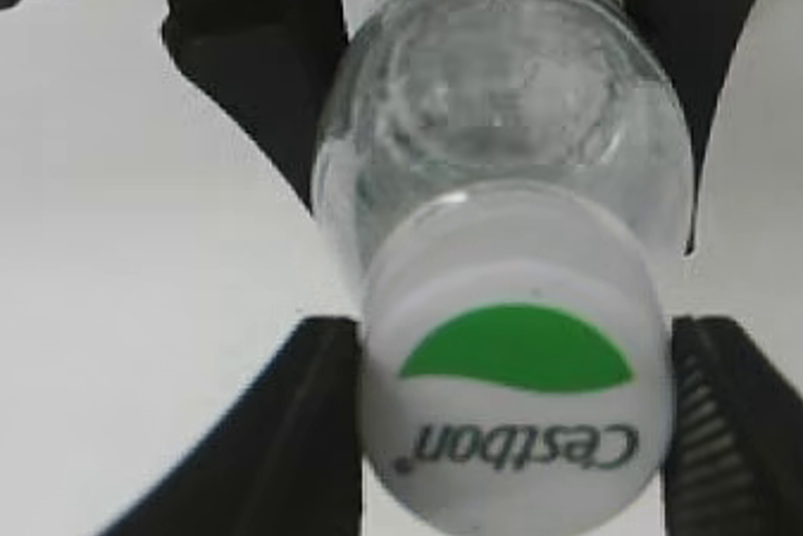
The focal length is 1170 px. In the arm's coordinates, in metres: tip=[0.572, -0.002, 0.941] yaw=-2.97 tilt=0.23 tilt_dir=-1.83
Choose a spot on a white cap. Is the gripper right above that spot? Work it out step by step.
White cap: at (513, 408)
Going straight down, the gripper lands at: (518, 404)
Offset right in the image ≈ -0.002 m
Offset up in the image ≈ 0.004 m
Image right, in the arm's axes = (cos(yaw), sin(yaw)) = (cos(-2.97), sin(-2.97)) = (-0.985, -0.171)
Image up, in the arm's axes = (-sin(yaw), cos(yaw)) = (0.171, -0.985)
Move = offset right · image right + offset up · image up = -0.002 · (-0.985, -0.171) + 0.004 · (0.171, -0.985) = (0.003, -0.004) m
Target = tip + move = (0.572, -0.002) + (0.003, -0.004) = (0.575, -0.006) m
Distance to move = √(0.003² + (-0.004)²) = 0.005 m
Lined up (within 0.02 m)? 0.005 < 0.02, so yes
